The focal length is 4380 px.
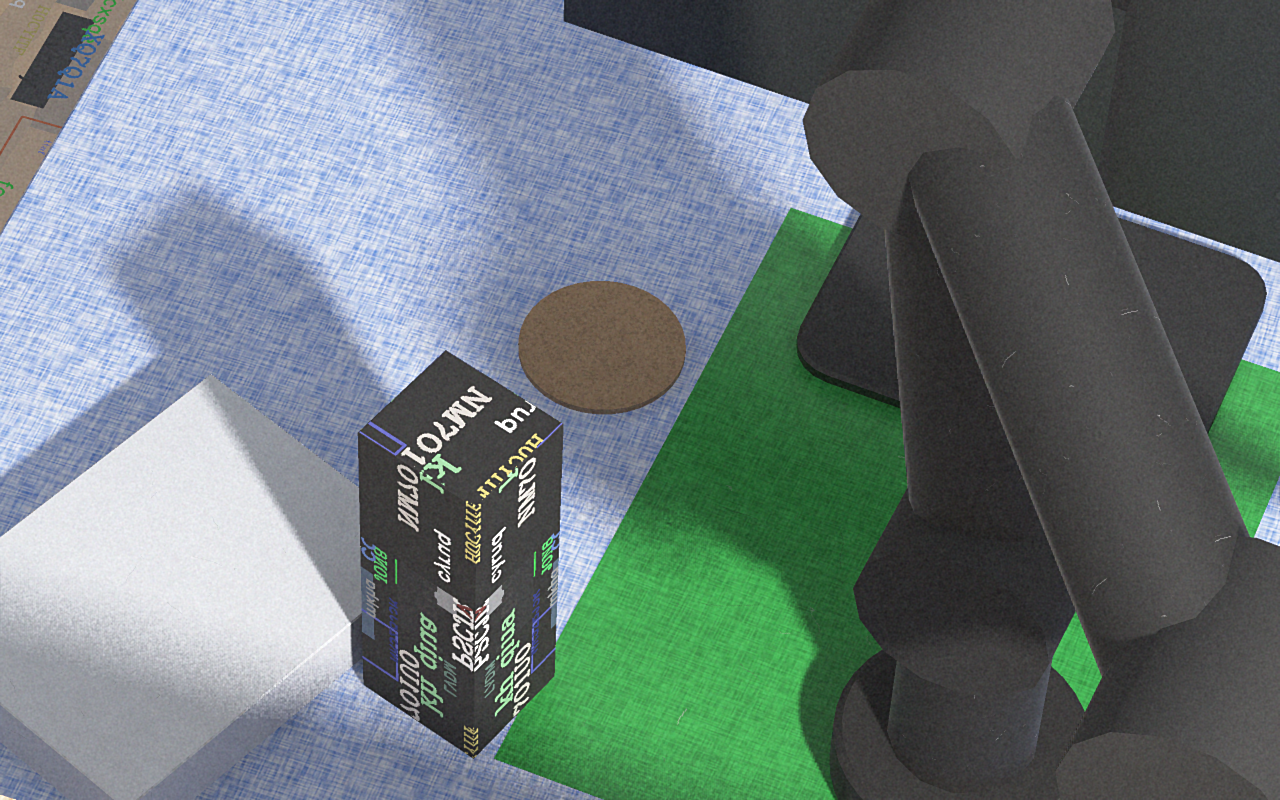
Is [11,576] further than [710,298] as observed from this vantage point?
No

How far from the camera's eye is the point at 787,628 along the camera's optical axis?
2.20 m

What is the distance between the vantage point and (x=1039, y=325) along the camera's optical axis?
5.624 feet

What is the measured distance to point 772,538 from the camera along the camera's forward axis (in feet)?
7.34

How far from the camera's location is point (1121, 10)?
6.869 ft

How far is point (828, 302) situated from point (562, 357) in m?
0.15

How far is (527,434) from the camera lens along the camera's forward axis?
6.614 feet

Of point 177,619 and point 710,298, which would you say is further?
point 710,298

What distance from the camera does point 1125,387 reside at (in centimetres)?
170.1

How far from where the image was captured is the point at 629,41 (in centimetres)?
229.4

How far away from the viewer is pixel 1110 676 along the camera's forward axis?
166.9 cm

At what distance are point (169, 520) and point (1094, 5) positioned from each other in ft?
2.03

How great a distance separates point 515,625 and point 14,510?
296 millimetres

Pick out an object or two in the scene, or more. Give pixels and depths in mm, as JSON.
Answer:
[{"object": "box", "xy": [459, 551], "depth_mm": 2023}]

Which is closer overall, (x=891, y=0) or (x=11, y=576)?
(x=891, y=0)

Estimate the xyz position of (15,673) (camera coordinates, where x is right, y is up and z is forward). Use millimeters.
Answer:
(-303, -133, 2123)

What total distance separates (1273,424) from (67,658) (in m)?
0.64

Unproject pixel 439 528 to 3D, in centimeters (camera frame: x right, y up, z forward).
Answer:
(-9.3, -5.9, 202.2)
